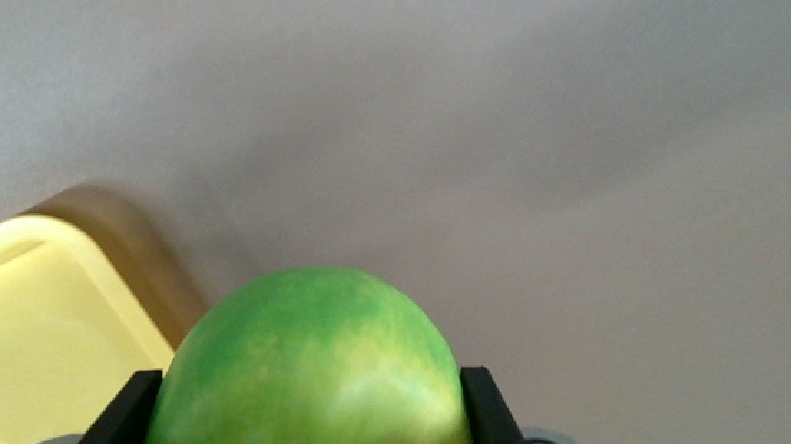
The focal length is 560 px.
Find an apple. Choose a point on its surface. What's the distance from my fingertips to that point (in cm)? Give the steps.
Where the fingertips would meet: at (312, 383), depth ≈ 16.4 cm
Apple: at (310, 401), depth ≈ 11.2 cm
Forward = object depth - fingertip depth = 11.2 - 16.4 = -5.2 cm
Right of the fingertips ≈ 0.3 cm
Down from the fingertips ≈ -1.5 cm
Straight-line distance = sqrt(forward^2 + right^2 + down^2) = sqrt((-5.2)^2 + 0.3^2 + (-1.5)^2) = 5.4 cm
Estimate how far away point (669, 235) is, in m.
0.31
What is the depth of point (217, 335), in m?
0.12
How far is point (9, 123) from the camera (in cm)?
29.2
